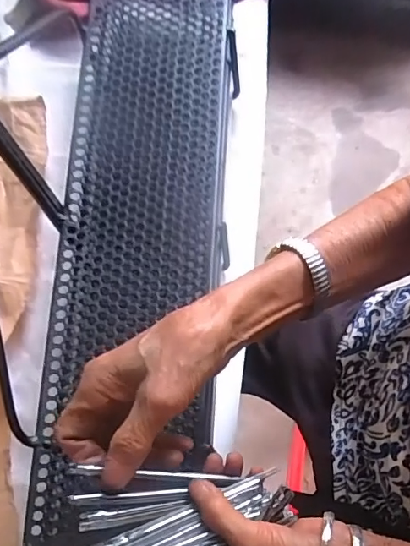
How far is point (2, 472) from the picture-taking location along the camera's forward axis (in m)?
0.48

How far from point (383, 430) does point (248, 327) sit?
19.6 centimetres

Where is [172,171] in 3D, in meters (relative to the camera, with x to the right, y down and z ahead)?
(-0.024, -0.085, 0.534)

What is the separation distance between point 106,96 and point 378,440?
0.44 meters

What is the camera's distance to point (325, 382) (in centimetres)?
54.5

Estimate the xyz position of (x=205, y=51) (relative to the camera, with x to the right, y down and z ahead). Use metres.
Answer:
(0.010, -0.207, 0.597)

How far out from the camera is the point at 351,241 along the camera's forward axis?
0.39 meters

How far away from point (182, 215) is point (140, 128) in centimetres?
10.3

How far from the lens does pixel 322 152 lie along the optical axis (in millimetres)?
1477

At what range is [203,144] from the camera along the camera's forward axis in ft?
1.79

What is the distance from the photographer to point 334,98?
154.5 cm

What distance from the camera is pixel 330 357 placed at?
0.55 meters

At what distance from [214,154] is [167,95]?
0.08m

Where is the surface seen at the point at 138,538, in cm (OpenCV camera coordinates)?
(-4.5, 17.5, 28.9)

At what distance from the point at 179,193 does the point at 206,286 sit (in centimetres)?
9.2

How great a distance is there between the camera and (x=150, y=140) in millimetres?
550

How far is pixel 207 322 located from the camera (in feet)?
1.04
